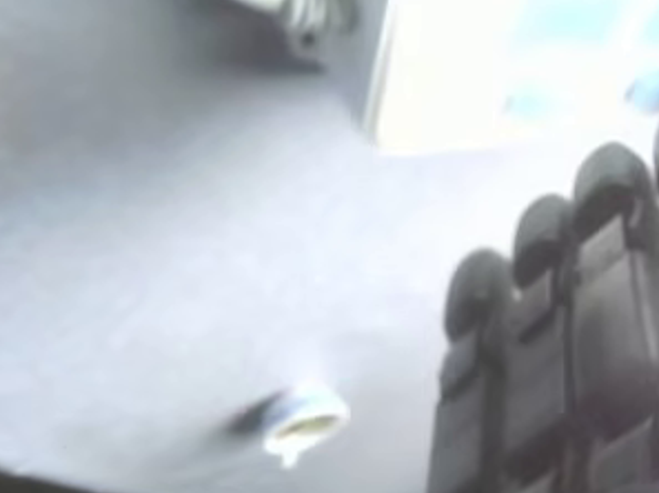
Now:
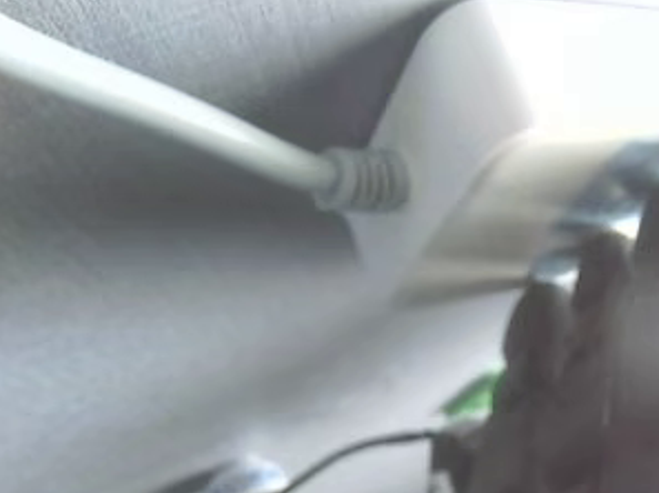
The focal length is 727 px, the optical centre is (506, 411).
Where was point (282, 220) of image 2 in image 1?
[271, 83]
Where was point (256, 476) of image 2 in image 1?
[318, 404]
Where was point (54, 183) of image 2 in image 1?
[52, 29]
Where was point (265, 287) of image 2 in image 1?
[272, 166]
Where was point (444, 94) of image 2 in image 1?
out of view
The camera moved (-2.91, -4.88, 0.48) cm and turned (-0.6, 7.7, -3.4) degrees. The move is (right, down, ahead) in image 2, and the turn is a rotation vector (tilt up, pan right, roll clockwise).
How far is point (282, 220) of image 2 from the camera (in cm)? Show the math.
Match in image 1: (271, 83)
Lens distortion: small
Corrected for the turn = (271, 83) rotated by (0.6, -7.7, 3.4) degrees = (178, 39)
Disparity in y = 39 - 220 = -181 px
Pixels from centre = 39 - 411 = -372 px
Depth = (focal length × move down - pixels from centre × move ahead) / disparity = (727 × (-4.88) - (-372) × 0.48) / (-181) = (-3547.76 - (-178.56)) / (-181) = -3369.2 / (-181) = 18.6 cm
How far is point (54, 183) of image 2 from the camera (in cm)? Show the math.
Match in image 1: (52, 29)
Lens distortion: small
Corrected for the turn = (52, 29) rotated by (0.6, -7.7, 3.4) degrees = (-73, -52)
Disparity in y = -52 - 183 = -235 px
Pixels from centre = -52 - 411 = -463 px
Depth = (focal length × move down - pixels from centre × move ahead) / disparity = (727 × (-4.88) - (-463) × 0.48) / (-235) = (-3547.76 - (-222.24)) / (-235) = -3325.52 / (-235) = 14.2 cm
